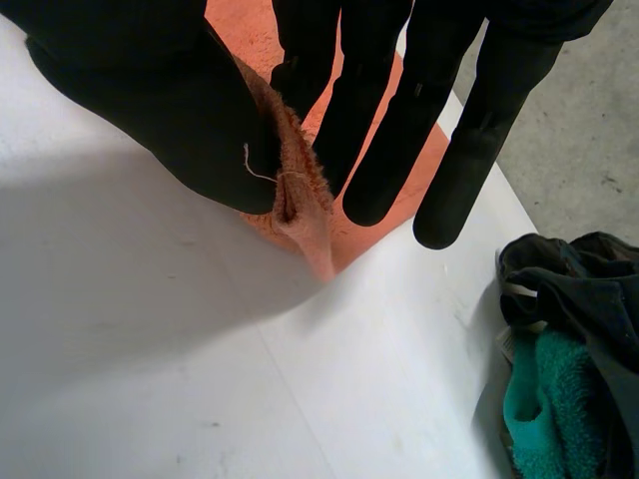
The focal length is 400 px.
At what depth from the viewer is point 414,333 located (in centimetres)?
22.4

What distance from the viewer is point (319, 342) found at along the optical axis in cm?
17.1

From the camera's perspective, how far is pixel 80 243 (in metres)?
0.122

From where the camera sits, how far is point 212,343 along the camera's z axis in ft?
0.450

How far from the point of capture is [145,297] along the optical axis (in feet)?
0.420

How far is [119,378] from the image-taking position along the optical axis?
4.44 inches

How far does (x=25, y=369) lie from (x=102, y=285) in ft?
0.097

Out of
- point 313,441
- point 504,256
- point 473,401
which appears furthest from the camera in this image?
point 504,256

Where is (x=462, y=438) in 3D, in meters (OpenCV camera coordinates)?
(0.080, 0.110, 0.212)

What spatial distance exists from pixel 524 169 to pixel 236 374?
564mm

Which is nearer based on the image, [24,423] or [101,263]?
[24,423]

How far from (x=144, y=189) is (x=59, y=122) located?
0.035 metres

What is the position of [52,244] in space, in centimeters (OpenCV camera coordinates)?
(-7.8, 0.3, 11.6)

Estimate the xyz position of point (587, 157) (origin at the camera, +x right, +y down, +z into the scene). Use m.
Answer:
(0.365, -0.106, 0.524)

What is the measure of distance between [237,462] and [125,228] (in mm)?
86

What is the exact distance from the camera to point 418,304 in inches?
9.48

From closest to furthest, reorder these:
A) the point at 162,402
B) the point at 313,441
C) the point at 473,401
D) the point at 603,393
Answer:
the point at 162,402 < the point at 313,441 < the point at 603,393 < the point at 473,401

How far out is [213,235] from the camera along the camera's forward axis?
0.158 metres

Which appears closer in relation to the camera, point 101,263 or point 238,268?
point 101,263

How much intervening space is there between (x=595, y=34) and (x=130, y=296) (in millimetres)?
612

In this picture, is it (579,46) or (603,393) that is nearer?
(603,393)

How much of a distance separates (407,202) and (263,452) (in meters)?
0.193

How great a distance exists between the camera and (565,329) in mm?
242
